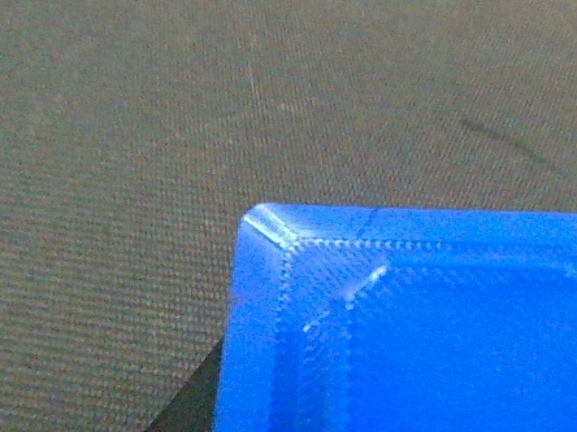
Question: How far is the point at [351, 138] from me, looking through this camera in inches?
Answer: I'd say 6.9 inches.

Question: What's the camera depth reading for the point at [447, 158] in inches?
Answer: It's 6.6 inches away.

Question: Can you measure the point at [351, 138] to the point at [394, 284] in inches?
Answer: Around 4.7 inches.

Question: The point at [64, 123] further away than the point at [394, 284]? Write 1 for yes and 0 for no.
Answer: 1

